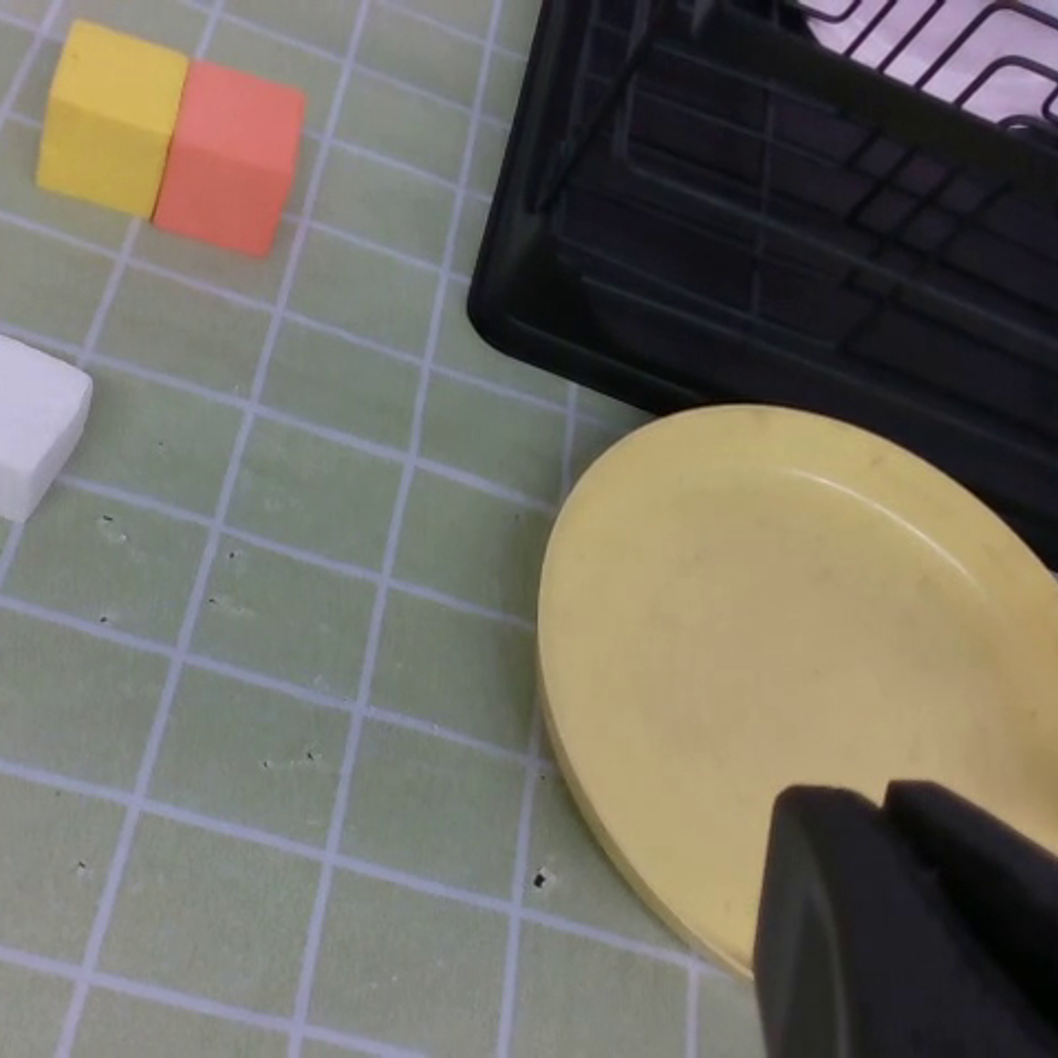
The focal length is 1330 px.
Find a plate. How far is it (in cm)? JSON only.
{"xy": [781, 605], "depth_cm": 40.4}
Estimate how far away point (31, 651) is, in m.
0.332
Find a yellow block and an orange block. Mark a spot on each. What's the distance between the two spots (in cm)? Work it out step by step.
Yellow block: pixel (113, 98), depth ≈ 38.9 cm
Orange block: pixel (232, 164), depth ≈ 39.3 cm
Difference in the image plane ≈ 3.8 cm
Depth difference = 39.3 - 38.9 = 0.4 cm
Straight-line distance = √(difference in the image plane² + depth difference²) = √(3.8² + 0.4²) = 3.8 cm
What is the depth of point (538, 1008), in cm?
31.9
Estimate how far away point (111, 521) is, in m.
0.357
